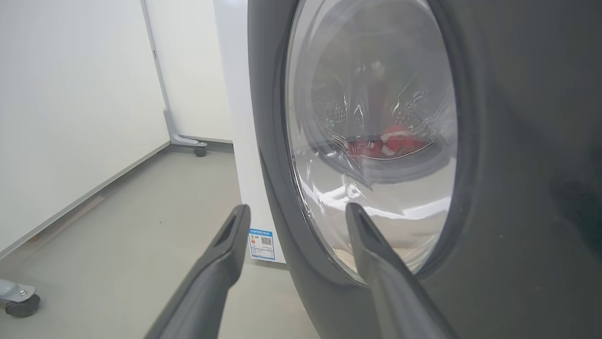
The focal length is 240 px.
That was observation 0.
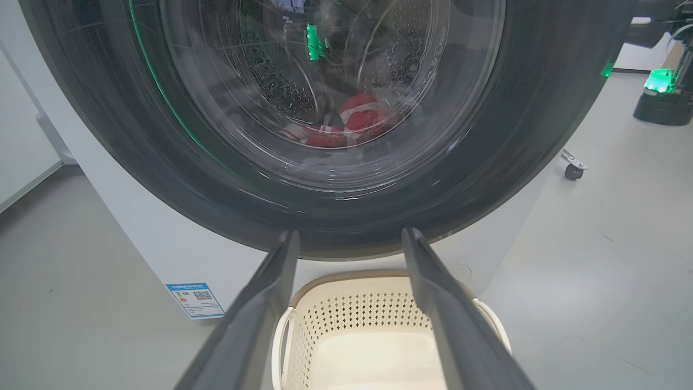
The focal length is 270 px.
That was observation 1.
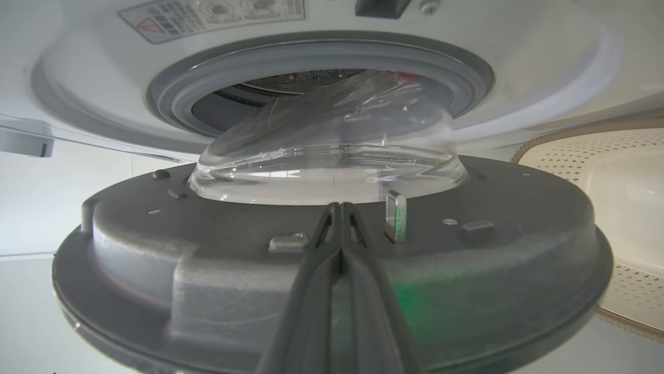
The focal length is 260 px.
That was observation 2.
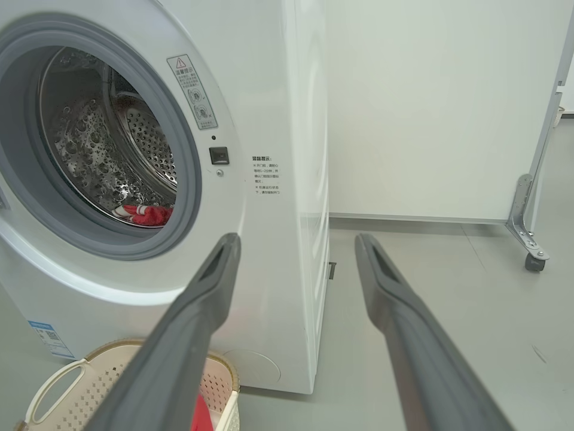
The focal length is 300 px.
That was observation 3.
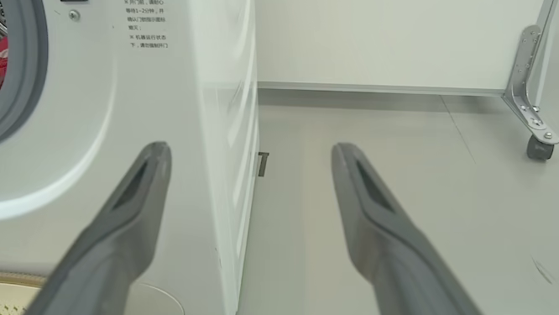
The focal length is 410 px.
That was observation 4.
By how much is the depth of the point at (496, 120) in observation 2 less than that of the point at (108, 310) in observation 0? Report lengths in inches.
5.9 inches
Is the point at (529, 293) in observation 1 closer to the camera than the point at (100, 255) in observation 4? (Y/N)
N
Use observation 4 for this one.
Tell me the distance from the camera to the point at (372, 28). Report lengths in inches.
about 37.3 inches
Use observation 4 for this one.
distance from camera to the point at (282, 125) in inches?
about 41.6 inches
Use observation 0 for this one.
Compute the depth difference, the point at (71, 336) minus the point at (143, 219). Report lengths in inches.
about -10.3 inches
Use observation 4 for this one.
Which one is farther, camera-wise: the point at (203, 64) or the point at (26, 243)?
the point at (26, 243)
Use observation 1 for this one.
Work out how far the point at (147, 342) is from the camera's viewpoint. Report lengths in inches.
about 16.2 inches
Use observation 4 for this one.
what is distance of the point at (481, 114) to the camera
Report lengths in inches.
about 42.9 inches
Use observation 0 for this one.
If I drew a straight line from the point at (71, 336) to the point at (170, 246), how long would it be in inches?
about 9.9 inches
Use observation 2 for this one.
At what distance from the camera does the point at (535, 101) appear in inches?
about 9.3 inches
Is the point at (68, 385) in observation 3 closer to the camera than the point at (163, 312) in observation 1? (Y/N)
N
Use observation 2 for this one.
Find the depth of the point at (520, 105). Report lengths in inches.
about 9.8 inches
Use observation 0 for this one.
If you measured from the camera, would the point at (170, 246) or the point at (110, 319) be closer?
the point at (110, 319)
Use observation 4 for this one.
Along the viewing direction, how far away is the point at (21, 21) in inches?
about 12.2 inches
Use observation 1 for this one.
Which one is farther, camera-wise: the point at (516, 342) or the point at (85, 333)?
the point at (516, 342)
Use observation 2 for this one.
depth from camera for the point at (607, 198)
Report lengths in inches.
about 13.9 inches
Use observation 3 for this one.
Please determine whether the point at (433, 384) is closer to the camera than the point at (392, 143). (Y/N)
Y
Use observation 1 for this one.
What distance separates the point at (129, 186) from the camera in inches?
about 13.0 inches
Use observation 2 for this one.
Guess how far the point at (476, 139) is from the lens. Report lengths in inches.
about 14.1 inches
